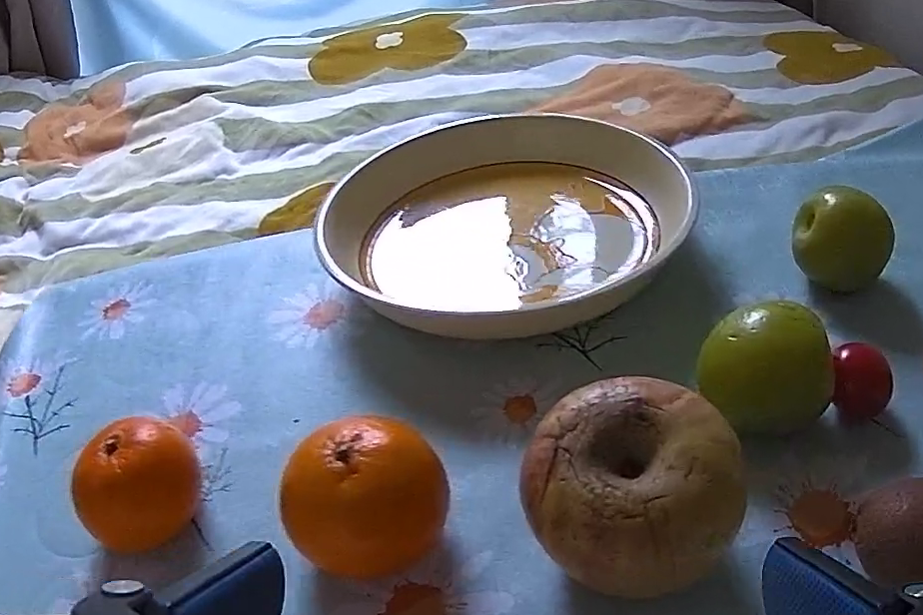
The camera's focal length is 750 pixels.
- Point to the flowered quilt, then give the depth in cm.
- (136, 157), 96.3cm
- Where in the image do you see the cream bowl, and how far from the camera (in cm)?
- (505, 227), 40.4cm
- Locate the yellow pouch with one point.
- I don't see any yellow pouch in this image.
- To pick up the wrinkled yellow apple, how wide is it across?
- Best guess: 7.0cm.
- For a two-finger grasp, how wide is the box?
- This photo doesn't show any box.
